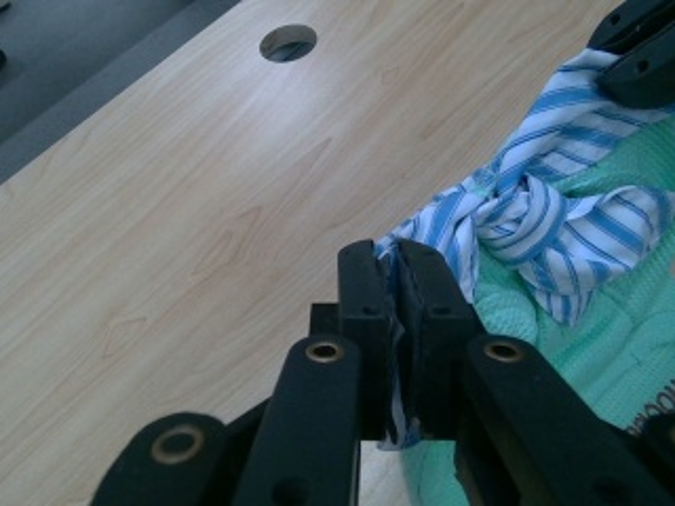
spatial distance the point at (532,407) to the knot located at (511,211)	60 mm
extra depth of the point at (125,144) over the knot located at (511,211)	242 mm
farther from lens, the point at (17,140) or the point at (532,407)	The point at (17,140)
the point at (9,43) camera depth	1403 mm
